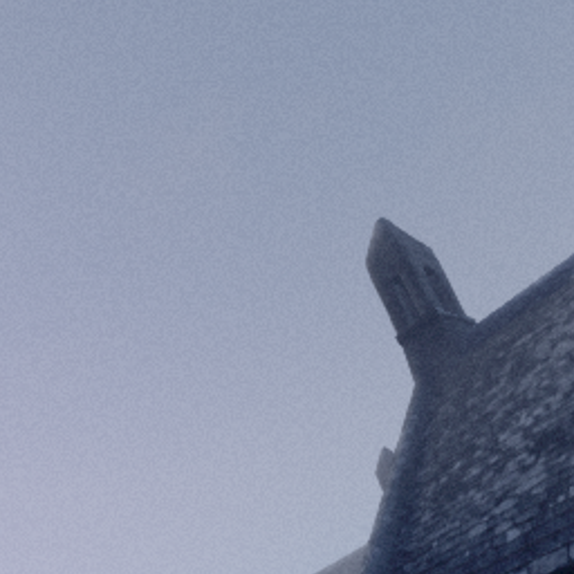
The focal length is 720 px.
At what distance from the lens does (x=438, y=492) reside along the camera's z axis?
12.5 metres

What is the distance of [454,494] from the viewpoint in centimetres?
1205

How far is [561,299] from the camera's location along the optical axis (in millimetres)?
14821

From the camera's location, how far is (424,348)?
17299 millimetres

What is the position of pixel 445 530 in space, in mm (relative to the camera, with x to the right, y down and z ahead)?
(2689, 4102, 11368)

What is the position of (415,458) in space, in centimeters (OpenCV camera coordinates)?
(270, 357, 1430)

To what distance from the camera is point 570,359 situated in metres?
12.6

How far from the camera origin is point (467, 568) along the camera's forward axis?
10.1 meters

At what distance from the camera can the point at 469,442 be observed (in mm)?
13066

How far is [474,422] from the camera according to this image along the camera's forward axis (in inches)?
534

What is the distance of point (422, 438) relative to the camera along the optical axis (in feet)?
48.6
